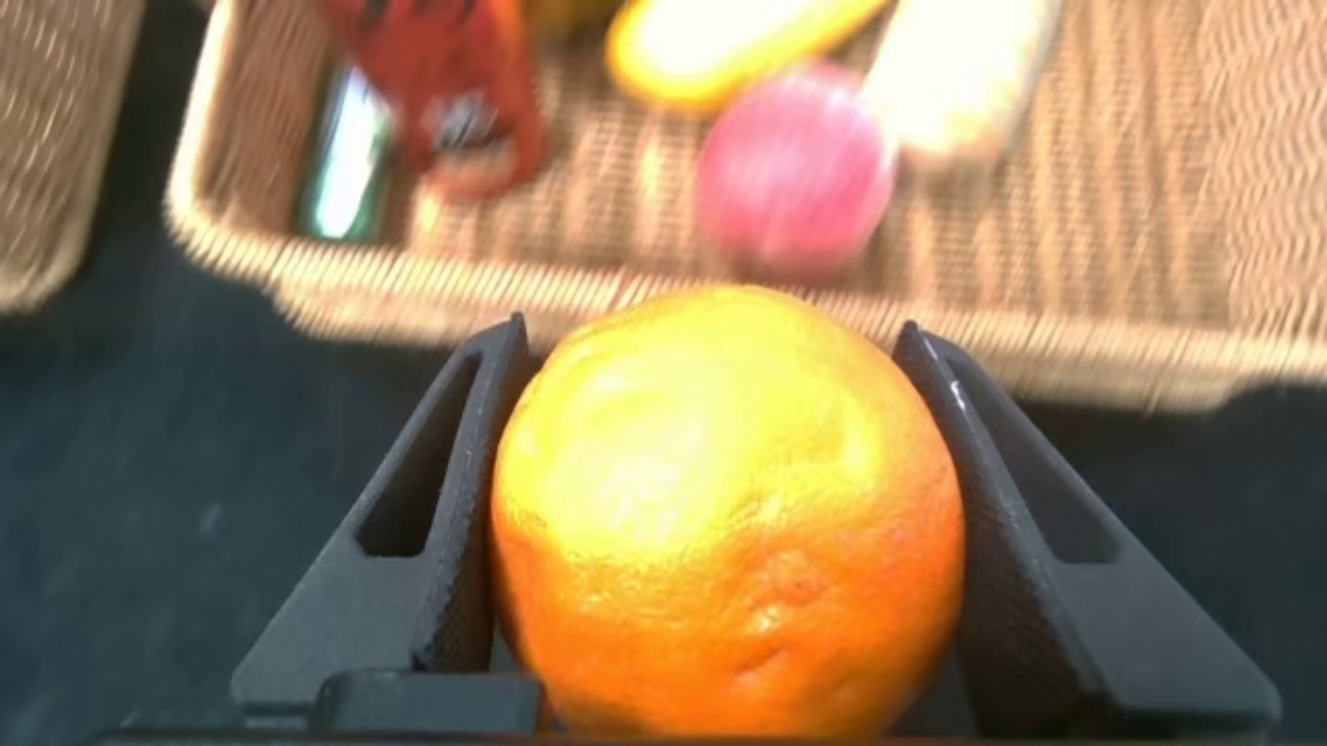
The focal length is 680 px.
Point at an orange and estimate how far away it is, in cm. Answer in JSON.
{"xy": [730, 508], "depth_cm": 7.3}
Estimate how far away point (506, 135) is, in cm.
23.0
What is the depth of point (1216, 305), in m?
0.28
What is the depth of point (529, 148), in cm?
24.7
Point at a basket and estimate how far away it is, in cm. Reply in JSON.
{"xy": [1116, 270], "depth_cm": 28.4}
